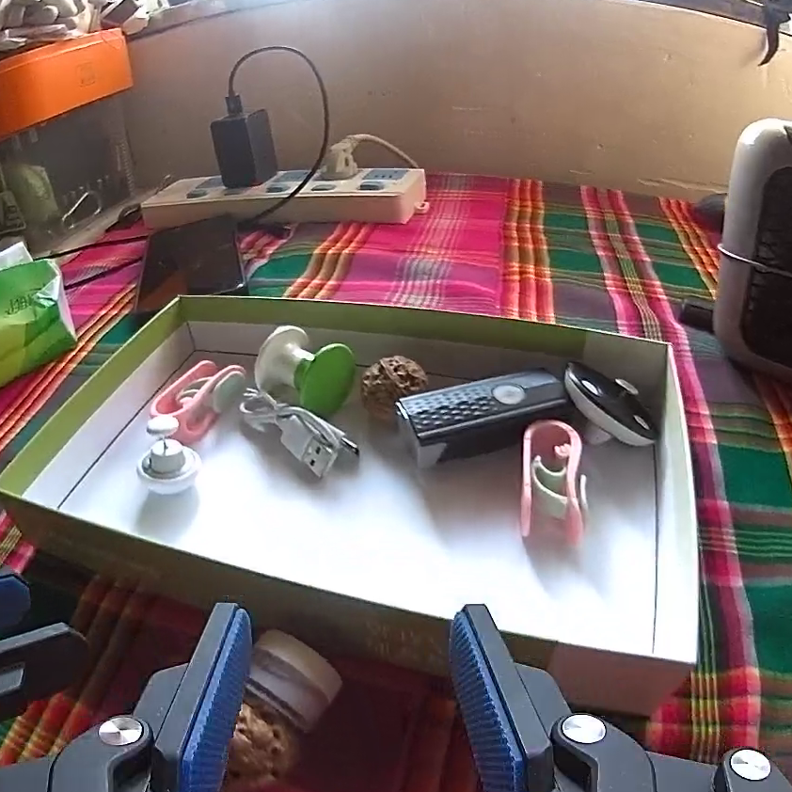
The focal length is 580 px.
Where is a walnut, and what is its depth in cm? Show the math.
Pixel: (388, 380)
Edges: (365, 408), (414, 361)
Size in the image = sqrt((414 - 365)^2 + (408 - 361)^2) = 68 px
Actual size: about 2.8 cm
Distance from the camera = focal length * actual size / size in the image = 580 * 2.8 / 68 = 23.9 cm
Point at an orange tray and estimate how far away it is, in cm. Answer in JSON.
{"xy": [1, 100], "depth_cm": 38.5}
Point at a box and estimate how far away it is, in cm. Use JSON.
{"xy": [367, 558], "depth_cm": 19.8}
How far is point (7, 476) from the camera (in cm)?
19.9
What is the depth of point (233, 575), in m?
0.16
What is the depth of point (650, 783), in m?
0.06
